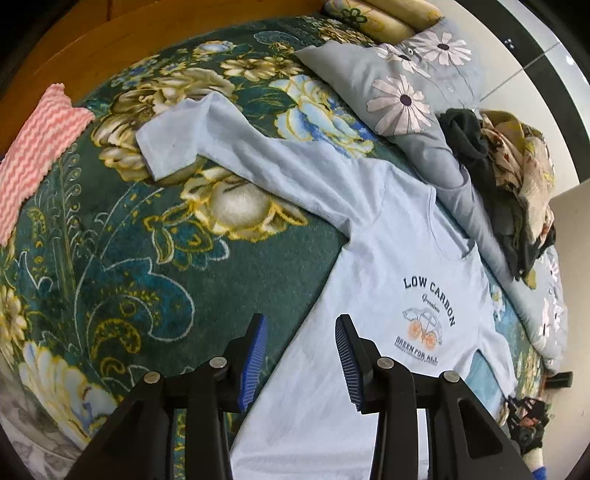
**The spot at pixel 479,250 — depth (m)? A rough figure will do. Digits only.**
0.36

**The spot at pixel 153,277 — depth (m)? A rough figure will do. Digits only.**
0.18

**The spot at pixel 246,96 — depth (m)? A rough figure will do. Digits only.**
0.26

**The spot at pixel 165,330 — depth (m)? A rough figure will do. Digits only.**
0.17

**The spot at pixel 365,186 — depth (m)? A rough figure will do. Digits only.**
0.28

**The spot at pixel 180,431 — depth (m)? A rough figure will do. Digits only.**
0.14

